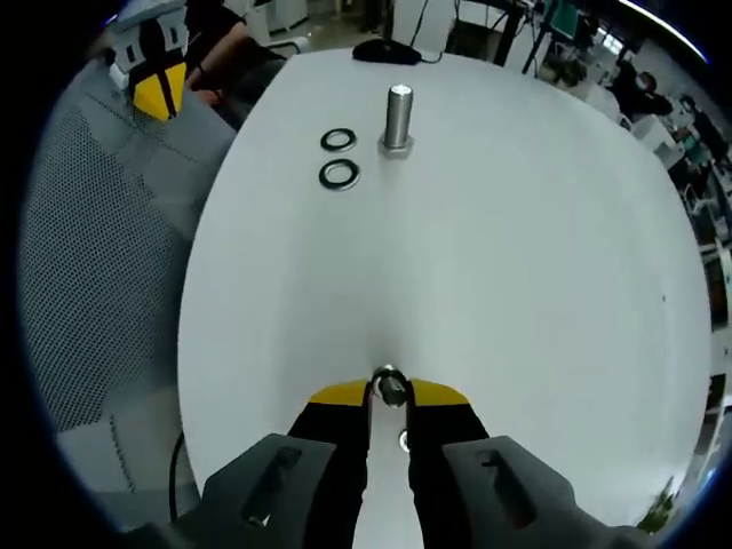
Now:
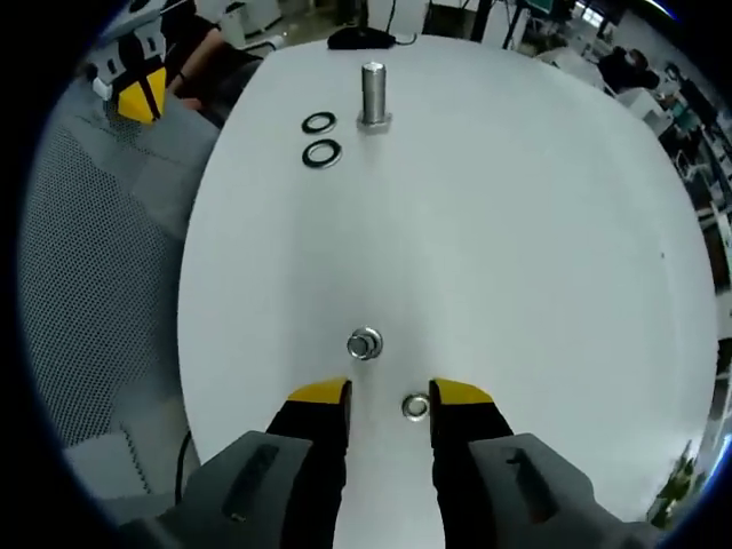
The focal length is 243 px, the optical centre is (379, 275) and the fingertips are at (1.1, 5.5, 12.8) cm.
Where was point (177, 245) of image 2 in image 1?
[185, 245]
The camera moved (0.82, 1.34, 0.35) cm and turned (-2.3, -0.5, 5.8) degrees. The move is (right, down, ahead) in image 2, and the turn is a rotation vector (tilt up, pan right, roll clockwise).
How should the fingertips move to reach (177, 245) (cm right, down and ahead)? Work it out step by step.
Same point in image 1: (185, 245)
Lens distortion: too large to triangulate
Depth by eye ≈ 18.8 cm
Right of the camera ≈ -21.2 cm
Down from the camera ≈ -3.2 cm
Offset = (right, down, depth) - fingertips = (-21.2, -3.2, 18.8) - (1.1, 5.5, 12.8) = (-22.3, -8.7, 6.0) cm
Between the fingers? no
